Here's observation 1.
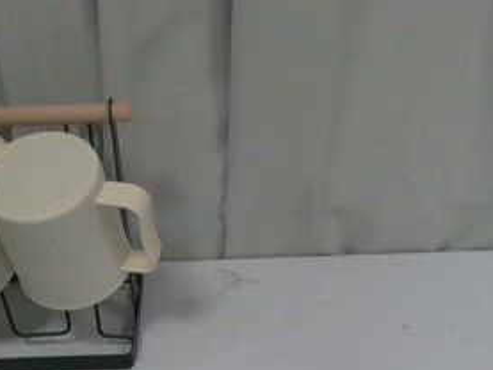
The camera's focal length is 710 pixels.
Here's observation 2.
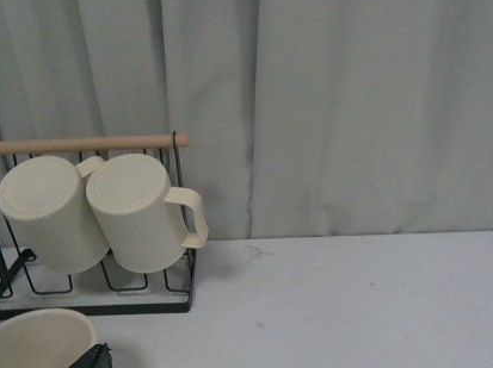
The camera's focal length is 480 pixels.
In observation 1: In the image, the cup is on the left.
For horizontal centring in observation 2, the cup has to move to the right.
